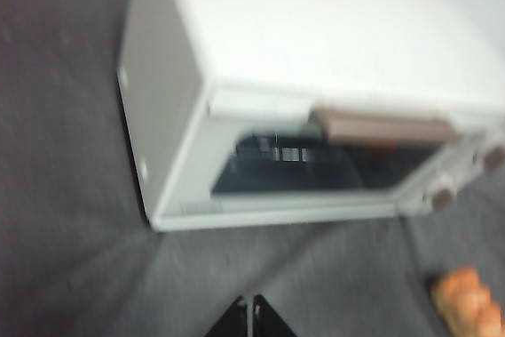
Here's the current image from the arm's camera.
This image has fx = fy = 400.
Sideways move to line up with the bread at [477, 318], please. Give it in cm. 24.0 centimetres to the right
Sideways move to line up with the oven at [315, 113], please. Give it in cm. 4.3 centimetres to the right
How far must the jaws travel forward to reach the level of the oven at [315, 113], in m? 0.176 metres
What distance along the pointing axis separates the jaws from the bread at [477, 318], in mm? 260 millimetres
